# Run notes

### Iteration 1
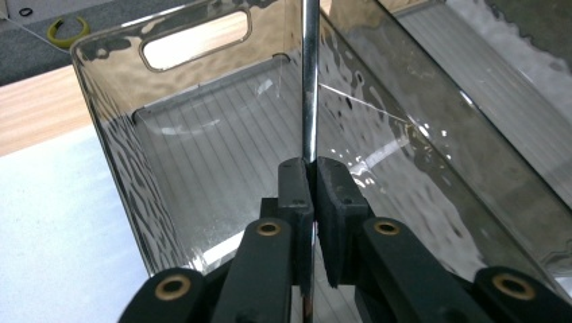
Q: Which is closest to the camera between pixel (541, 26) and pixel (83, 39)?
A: I'd say pixel (83, 39).
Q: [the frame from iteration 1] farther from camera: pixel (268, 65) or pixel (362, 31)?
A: Pixel (268, 65), by depth.

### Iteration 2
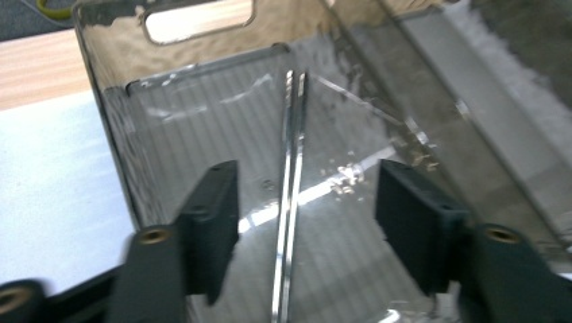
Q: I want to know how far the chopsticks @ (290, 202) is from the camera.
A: I'd estimate 21.5 cm.
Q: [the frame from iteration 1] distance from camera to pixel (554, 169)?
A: It's about 23.7 cm away.

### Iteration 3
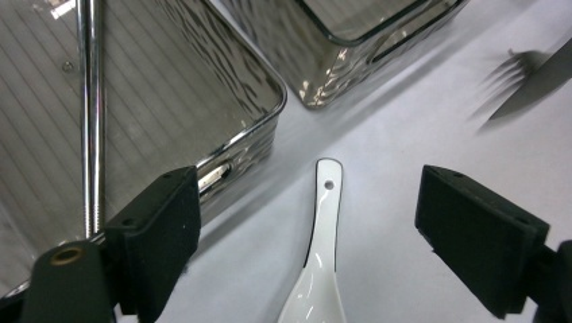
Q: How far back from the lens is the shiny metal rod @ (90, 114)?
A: Looks like 18.4 cm.
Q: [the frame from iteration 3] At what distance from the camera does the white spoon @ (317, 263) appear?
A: It's roughly 17.6 cm from the lens.
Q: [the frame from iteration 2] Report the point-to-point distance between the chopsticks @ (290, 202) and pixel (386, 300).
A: Best guess: 9.3 cm.

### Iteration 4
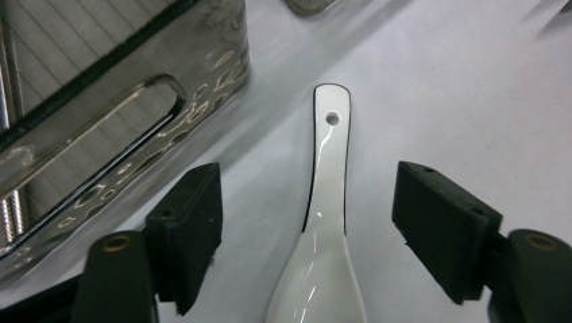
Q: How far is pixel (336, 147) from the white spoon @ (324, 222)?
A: Roughly 3.4 cm.
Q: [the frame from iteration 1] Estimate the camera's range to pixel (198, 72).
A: Depth: 24.9 cm.
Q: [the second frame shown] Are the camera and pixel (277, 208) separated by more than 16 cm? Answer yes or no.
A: Yes
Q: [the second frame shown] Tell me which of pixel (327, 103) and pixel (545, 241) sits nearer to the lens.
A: It's pixel (545, 241).
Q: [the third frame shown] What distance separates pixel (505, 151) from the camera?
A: Depth: 20.8 cm.
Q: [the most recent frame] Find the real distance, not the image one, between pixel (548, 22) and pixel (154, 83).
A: It comes to 19.5 cm.
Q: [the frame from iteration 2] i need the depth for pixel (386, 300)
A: Depth: 19.8 cm.
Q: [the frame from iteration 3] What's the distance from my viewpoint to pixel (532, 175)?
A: Roughly 20.5 cm.
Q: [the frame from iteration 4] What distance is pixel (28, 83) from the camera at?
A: I'd say 13.2 cm.
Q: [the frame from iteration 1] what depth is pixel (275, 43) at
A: Depth: 26.1 cm.
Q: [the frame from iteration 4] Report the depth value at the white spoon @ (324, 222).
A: Maybe 13.0 cm.
